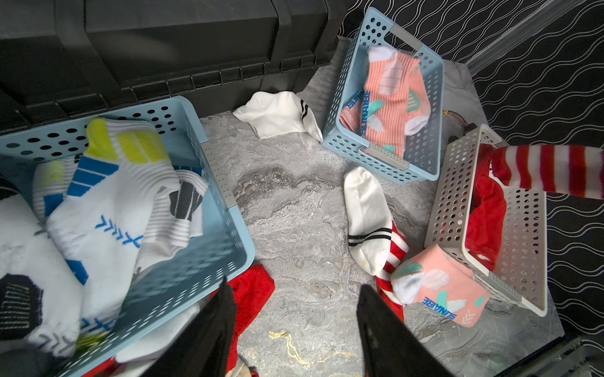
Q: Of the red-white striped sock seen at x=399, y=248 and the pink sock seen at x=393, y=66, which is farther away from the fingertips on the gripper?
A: The pink sock
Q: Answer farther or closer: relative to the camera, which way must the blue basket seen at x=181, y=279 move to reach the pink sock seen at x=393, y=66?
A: Farther
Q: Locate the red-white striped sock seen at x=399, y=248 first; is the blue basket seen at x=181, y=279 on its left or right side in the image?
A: Left
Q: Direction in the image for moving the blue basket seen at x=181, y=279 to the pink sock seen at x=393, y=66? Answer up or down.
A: Up
